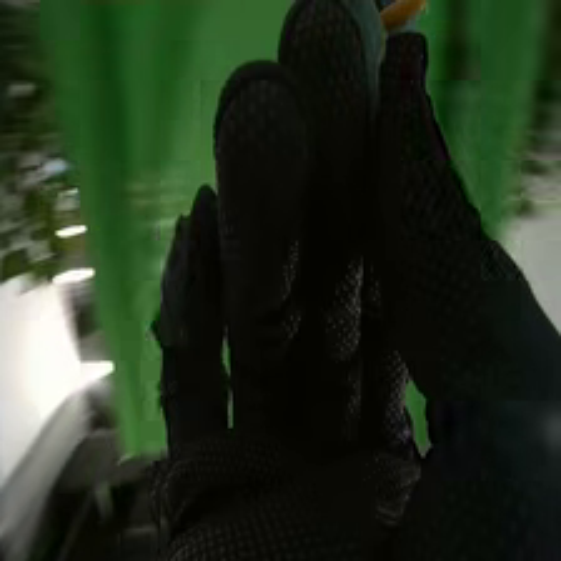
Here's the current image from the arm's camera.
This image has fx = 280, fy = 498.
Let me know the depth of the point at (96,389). It's roughly 297 centimeters from the lens.
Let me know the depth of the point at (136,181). It's roughly 112 centimeters from the lens.
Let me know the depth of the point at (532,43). It's roughly 113 centimeters from the lens.
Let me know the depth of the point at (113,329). It's roughly 119 centimeters from the lens.
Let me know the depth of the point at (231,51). It's roughly 106 centimeters from the lens.
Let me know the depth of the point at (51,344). It's roughly 255 centimeters from the lens.
